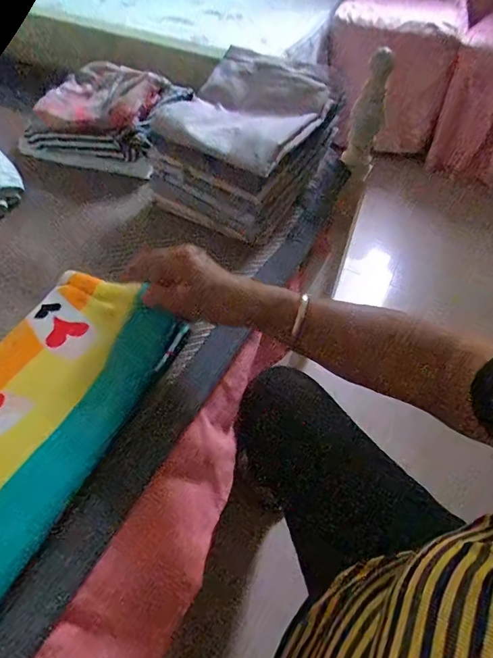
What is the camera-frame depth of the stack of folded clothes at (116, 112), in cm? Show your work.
Opposite edges: (19, 138), (152, 170)
Physical size parallel to the image plane ≈ 23.0 cm
Size in pixels = √((152 − 19)² + (170 − 138)²) = 137 px
Focal length ≈ 420 px
Distance from the camera = focal length × physical size ÷ size in pixels = 420 × 23.0 ÷ 137 = 70.5 cm
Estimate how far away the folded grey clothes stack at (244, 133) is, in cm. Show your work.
Opposite edges: (275, 56), (205, 227)
Physical size parallel to the image plane ≈ 27.0 cm
Size in pixels = √((275 − 205)² + (227 − 56)²) = 185 px
Distance from the camera = focal length × physical size ÷ size in pixels = 420 × 27.0 ÷ 185 = 61.3 cm
